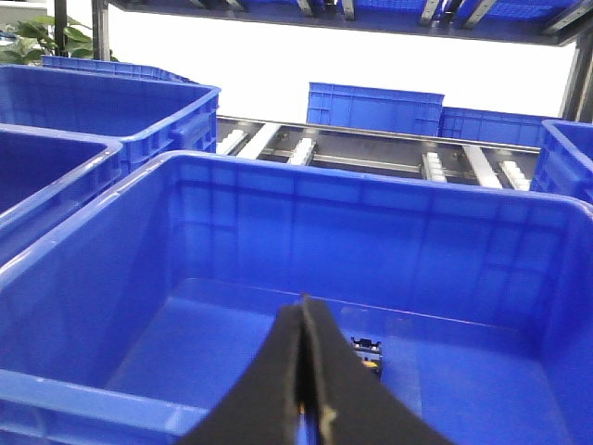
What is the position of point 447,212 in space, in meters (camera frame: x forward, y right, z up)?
(0.459, 0.154, -0.001)

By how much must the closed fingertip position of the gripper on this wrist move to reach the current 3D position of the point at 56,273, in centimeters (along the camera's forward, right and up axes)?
(20.6, -16.9, -1.2)

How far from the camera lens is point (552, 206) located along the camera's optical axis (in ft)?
1.441

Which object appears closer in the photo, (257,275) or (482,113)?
(257,275)

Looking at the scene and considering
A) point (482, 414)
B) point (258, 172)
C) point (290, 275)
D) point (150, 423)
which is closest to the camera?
point (150, 423)

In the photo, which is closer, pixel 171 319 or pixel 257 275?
pixel 171 319

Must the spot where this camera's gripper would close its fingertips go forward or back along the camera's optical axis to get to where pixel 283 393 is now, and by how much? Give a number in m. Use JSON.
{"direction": "back", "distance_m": 0.042}

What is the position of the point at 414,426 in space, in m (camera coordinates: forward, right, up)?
(0.064, 0.017, -0.030)

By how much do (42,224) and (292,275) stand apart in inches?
10.19

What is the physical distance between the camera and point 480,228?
1.510ft

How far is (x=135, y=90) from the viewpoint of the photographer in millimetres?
815

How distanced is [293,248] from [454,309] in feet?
0.622

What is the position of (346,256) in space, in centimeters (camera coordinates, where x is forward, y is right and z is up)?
(50.0, 5.7, -4.9)

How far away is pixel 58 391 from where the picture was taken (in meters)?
0.212

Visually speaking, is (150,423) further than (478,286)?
No

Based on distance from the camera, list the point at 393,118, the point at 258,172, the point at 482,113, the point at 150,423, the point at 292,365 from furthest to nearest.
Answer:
1. the point at 482,113
2. the point at 393,118
3. the point at 258,172
4. the point at 150,423
5. the point at 292,365

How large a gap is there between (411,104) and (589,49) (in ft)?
2.824

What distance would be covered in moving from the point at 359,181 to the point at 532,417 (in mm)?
262

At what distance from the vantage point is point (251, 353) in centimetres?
45.7

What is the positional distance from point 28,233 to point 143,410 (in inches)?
9.08

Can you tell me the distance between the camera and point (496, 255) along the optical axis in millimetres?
470

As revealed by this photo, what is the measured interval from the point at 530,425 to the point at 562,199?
20.7cm

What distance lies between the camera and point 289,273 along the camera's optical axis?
20.58 inches

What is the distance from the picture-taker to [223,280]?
544 mm

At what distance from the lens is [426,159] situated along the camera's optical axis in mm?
1093

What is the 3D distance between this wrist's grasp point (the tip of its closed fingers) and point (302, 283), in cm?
41.2

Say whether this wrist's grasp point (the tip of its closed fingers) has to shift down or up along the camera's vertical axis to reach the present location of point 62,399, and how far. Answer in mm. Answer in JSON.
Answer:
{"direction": "down", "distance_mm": 53}
